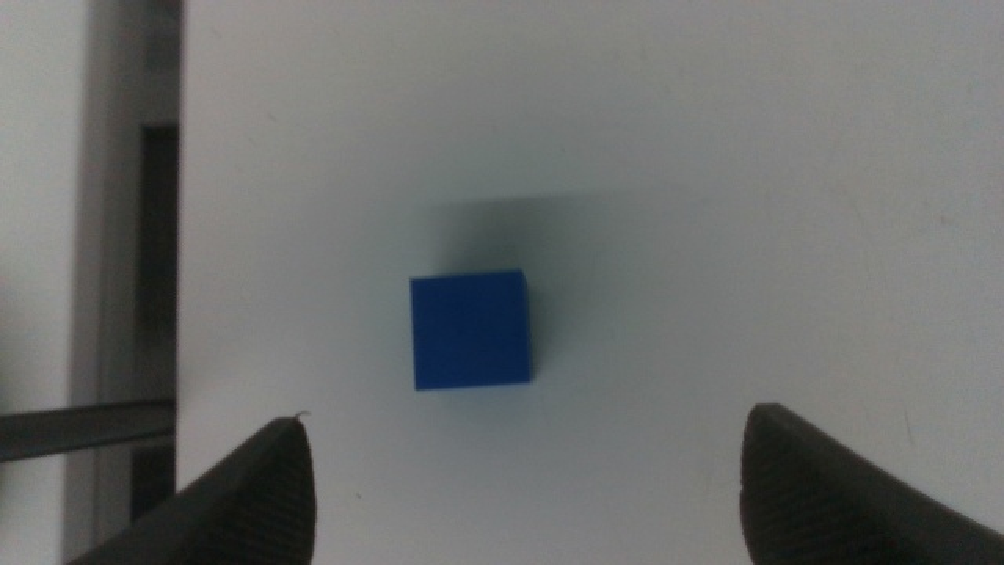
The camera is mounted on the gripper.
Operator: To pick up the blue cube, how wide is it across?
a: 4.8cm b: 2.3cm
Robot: a
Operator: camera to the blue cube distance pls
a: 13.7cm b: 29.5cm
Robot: b
